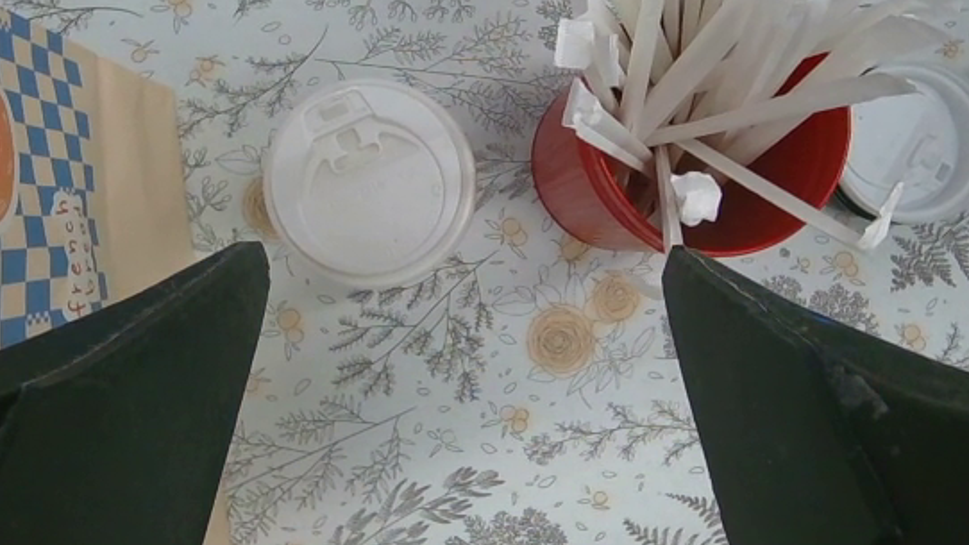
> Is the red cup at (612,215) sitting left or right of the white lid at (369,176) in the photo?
right
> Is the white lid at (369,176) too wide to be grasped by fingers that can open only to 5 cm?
yes
